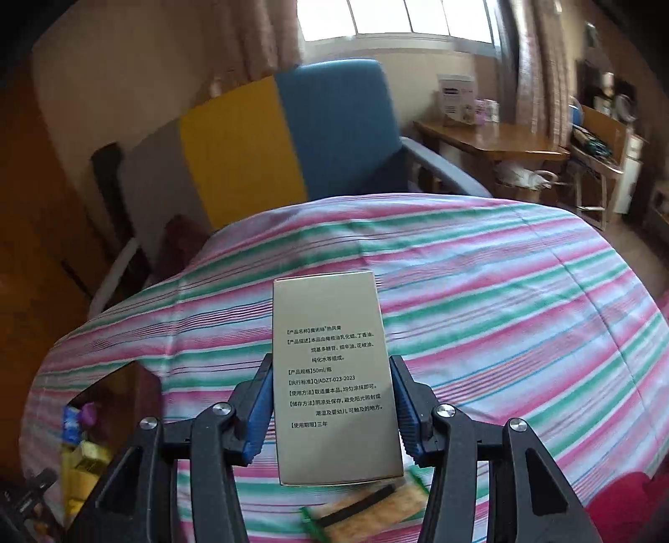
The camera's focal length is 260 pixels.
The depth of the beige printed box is 9.9 cm.
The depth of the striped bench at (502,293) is 30.5 cm.
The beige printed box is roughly 4.8 cm across.
